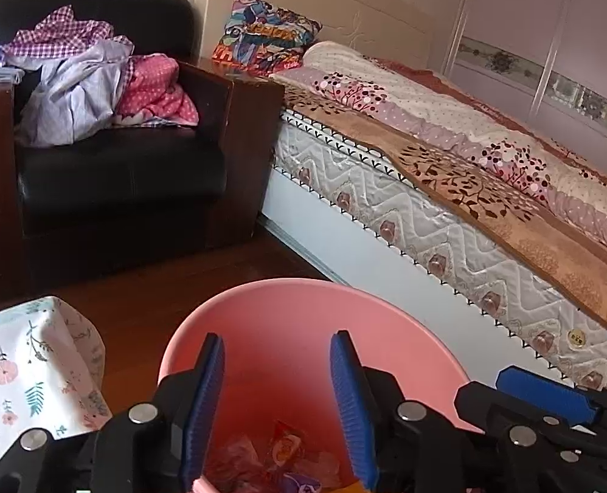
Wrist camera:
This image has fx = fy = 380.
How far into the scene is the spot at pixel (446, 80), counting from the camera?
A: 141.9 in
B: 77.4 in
B: 77.4 in
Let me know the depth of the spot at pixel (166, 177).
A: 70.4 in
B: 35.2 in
B: 35.2 in
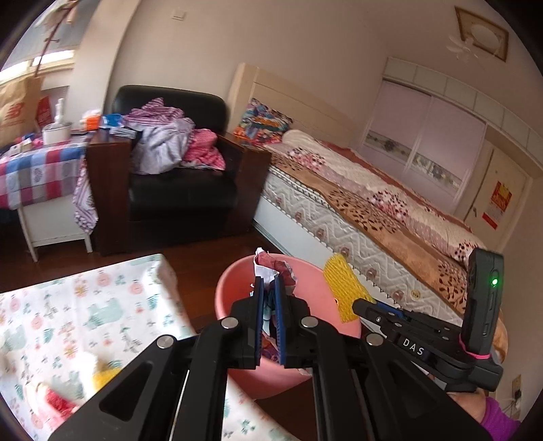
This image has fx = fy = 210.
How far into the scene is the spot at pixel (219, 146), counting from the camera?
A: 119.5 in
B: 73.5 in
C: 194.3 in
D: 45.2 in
D: 45.2 in
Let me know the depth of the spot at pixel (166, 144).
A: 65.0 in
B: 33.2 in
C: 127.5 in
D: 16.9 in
B: 33.2 in
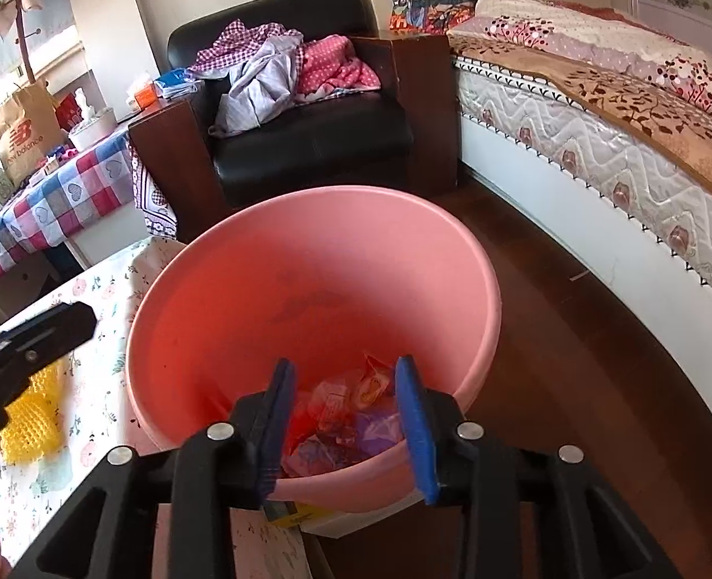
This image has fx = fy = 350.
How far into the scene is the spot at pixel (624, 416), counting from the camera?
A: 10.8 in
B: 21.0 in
B: 21.0 in
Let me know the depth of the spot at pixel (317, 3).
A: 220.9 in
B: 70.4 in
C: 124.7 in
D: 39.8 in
D: 39.8 in
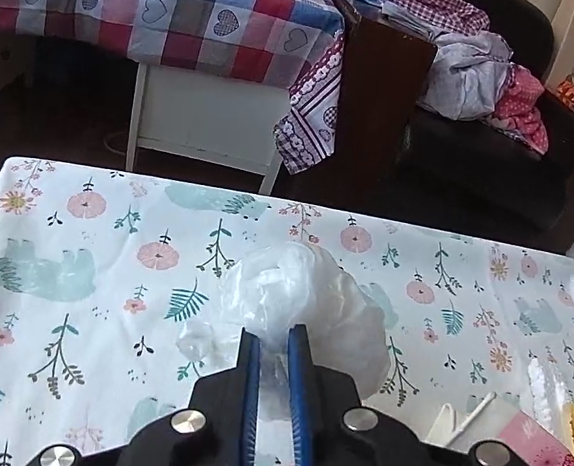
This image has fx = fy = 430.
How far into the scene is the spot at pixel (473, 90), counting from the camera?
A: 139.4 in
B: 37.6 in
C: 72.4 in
B: 37.6 in
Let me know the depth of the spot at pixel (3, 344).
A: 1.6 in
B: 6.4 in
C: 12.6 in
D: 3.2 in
B: 6.4 in
